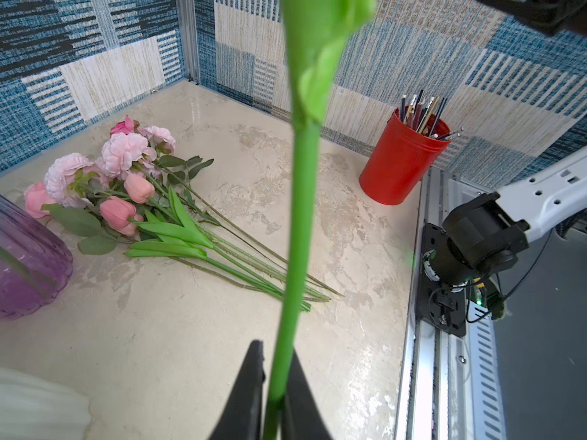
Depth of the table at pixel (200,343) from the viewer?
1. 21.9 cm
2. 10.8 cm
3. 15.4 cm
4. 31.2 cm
4
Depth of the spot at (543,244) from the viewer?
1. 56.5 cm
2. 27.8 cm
1
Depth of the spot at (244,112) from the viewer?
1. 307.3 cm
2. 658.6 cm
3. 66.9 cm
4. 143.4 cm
3
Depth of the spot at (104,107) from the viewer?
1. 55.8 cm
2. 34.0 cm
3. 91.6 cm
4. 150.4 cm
1
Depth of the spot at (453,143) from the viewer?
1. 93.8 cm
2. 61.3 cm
2
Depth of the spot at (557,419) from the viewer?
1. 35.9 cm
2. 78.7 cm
1
